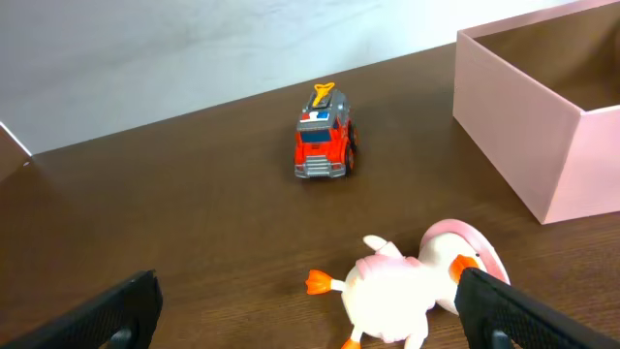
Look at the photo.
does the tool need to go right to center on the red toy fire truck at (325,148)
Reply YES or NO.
YES
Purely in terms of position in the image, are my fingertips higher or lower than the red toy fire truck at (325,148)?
lower
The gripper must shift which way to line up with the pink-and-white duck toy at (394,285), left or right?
right
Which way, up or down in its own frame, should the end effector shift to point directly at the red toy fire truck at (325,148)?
down
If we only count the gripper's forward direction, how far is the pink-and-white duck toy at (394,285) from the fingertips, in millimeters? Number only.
72
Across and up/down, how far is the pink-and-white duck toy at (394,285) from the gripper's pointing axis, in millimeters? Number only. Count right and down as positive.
(52, 73)
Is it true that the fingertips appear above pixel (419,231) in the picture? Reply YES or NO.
NO
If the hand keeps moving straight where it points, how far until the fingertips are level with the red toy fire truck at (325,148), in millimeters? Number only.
234
